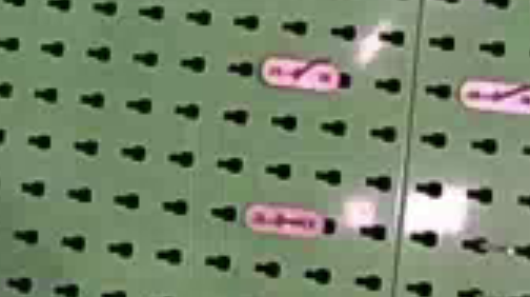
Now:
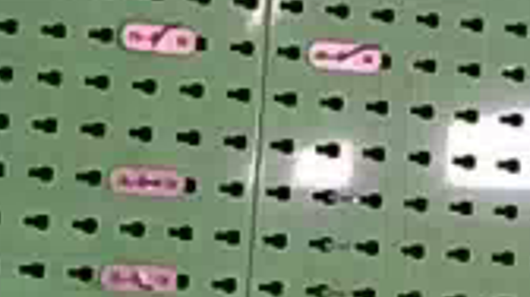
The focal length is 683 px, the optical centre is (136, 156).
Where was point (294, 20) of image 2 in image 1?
[445, 57]
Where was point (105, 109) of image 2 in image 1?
[243, 144]
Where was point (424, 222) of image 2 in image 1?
out of view
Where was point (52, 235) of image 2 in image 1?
[184, 270]
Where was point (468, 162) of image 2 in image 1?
out of view
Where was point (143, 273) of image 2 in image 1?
out of view
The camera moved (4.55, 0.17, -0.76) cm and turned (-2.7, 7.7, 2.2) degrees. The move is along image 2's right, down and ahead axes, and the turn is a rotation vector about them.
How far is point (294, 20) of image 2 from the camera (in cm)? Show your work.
Match in image 1: (445, 57)
Lens distortion: small
With the camera's turn undone = (445, 57) rotated by (2.7, -7.7, -2.2) degrees = (338, 20)
Shift in x = 338 − 294 = 44 px
Pixels from centre = 338 − 136 = 202 px
Depth = (focal length × move right − pixels from centre × move ahead) ÷ shift = (683 × 4.55 − 202 × (-0.76)) ÷ 44 = (3107.65 − (-153.52)) ÷ 44 = 3261.17 ÷ 44 = 74.1 cm
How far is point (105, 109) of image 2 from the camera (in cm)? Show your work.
Match in image 1: (243, 144)
Lens distortion: small
With the camera's turn undone = (243, 144) rotated by (2.7, -7.7, -2.2) degrees = (149, 110)
Shift in x = 149 − 105 = 44 px
Pixels from centre = 149 − 136 = 13 px
Depth = (focal length × move right − pixels from centre × move ahead) ÷ shift = (683 × 4.55 − 13 × (-0.76)) ÷ 44 = (3107.65 − (-9.88)) ÷ 44 = 3117.53 ÷ 44 = 70.9 cm
